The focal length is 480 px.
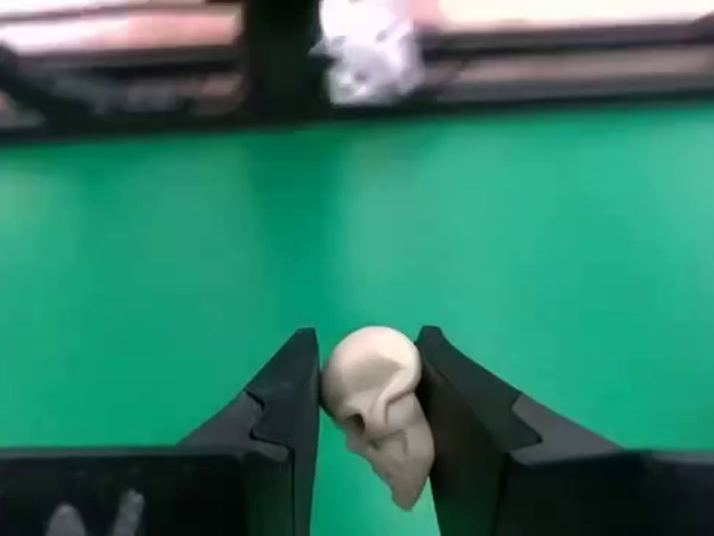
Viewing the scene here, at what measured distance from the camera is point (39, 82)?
0.269 metres

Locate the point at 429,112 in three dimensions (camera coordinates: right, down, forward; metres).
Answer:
(0.046, -0.102, 0.322)

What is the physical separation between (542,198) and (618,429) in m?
0.134

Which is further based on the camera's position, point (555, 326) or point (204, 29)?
point (204, 29)

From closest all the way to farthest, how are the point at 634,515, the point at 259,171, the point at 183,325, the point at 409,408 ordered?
1. the point at 634,515
2. the point at 409,408
3. the point at 183,325
4. the point at 259,171

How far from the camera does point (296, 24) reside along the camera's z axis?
0.274 meters

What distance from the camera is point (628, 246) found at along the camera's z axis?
11.50 inches

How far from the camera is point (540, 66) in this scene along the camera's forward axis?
33.7 cm

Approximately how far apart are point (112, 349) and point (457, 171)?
22.2cm

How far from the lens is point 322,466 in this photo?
0.226 m

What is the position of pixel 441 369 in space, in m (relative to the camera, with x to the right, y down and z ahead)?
(0.014, 0.018, 0.086)

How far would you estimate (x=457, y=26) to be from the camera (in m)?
0.335

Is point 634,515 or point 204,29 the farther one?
point 204,29

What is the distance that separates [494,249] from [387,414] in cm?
20.9

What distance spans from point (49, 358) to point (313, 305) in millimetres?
135

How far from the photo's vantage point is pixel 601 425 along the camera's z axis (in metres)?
0.247

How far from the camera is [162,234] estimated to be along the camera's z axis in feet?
0.879

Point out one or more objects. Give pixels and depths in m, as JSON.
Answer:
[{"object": "small cream skull", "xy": [374, 405], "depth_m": 0.088}]
